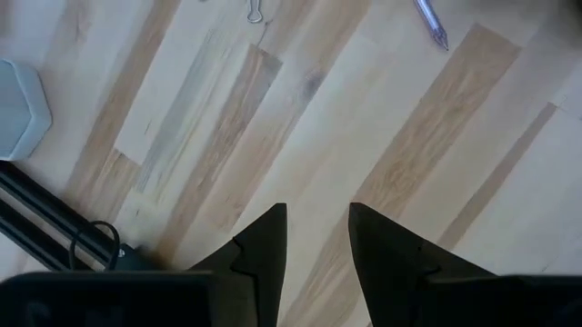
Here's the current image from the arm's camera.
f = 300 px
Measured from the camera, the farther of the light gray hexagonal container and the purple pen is the light gray hexagonal container.
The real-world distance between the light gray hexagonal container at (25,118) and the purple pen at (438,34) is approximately 45 cm.
